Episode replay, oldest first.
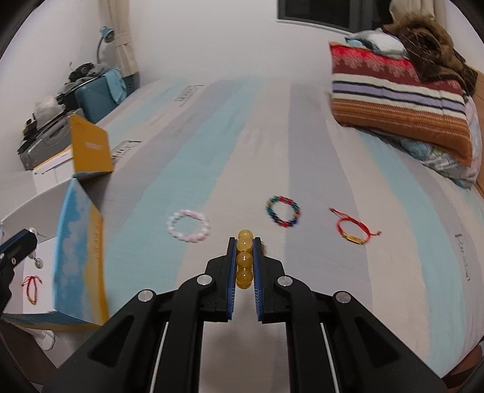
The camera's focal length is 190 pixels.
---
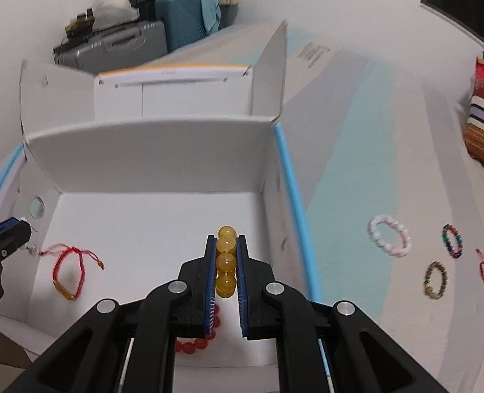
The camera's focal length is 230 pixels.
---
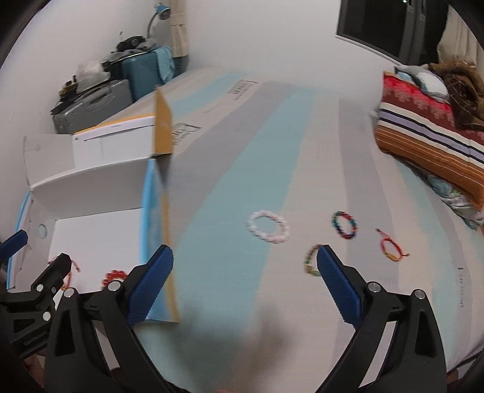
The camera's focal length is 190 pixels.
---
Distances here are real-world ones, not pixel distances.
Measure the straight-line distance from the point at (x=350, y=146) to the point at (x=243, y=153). 423 millimetres
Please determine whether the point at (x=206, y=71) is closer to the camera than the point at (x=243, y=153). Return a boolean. false
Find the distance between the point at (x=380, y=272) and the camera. 281 millimetres
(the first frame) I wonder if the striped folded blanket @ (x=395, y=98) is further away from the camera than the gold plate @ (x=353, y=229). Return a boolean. true
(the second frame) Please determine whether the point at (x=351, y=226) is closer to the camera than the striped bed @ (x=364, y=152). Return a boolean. true
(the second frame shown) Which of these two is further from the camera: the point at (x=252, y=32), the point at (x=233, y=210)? the point at (x=252, y=32)
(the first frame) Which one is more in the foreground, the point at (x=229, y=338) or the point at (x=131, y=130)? the point at (x=229, y=338)
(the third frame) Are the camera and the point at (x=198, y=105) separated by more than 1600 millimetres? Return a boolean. false
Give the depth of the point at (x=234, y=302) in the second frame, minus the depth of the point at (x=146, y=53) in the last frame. -522 millimetres
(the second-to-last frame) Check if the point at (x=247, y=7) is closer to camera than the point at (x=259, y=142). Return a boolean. false
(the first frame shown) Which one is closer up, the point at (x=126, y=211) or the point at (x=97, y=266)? the point at (x=97, y=266)
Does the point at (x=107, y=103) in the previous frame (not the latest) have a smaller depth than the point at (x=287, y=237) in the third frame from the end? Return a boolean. false
